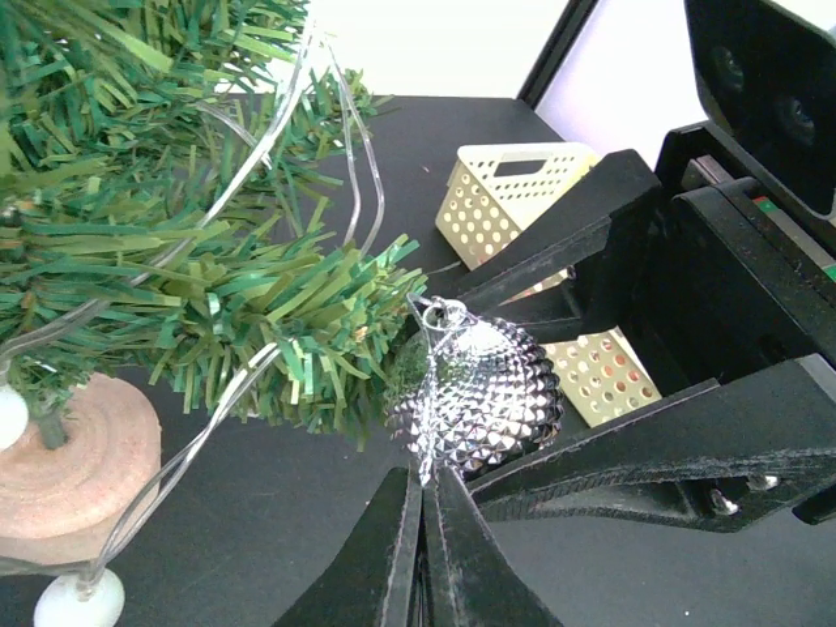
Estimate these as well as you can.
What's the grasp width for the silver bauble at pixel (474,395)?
That'd be about 0.04 m.
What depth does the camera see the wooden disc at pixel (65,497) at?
0.22 m, roughly.
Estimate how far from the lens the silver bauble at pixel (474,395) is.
Depth: 0.12 m.
